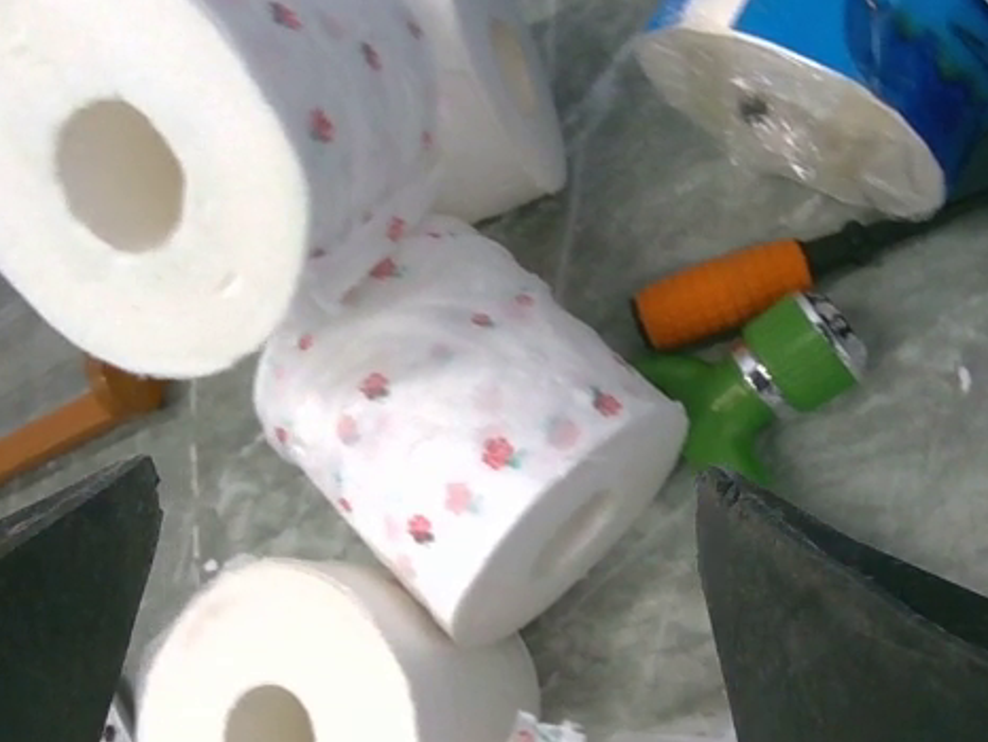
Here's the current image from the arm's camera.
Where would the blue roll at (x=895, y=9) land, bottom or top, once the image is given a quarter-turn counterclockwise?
top
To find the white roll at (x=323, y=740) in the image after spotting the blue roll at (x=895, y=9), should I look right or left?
left
